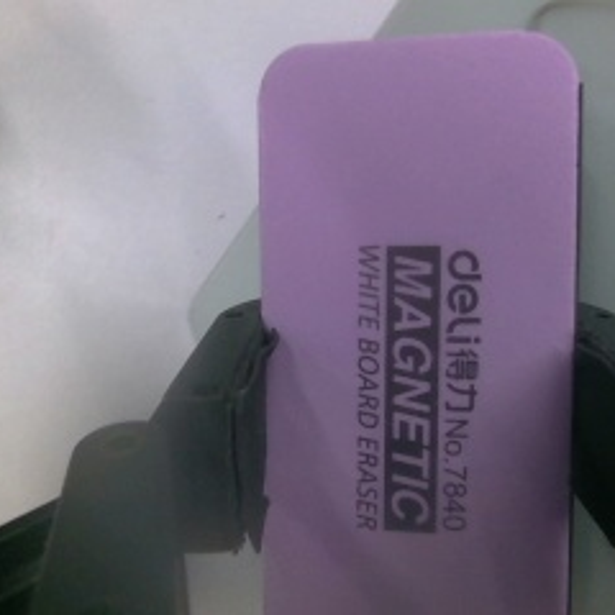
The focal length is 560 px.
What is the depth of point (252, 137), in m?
0.266
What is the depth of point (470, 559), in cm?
8.6
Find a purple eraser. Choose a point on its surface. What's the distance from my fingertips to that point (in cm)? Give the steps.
Where the fingertips would meet: at (404, 339), depth ≈ 11.2 cm
Purple eraser: at (418, 129), depth ≈ 8.6 cm
Forward = object depth − fingertip depth = 8.6 − 11.2 = -2.6 cm
Right of the fingertips ≈ 0.0 cm
Down from the fingertips ≈ -3.4 cm
Total distance = √(forward² + right² + down²) = √((-2.6)² + 0.0² + (-3.4)²) = 4.3 cm
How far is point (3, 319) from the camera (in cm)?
19.0
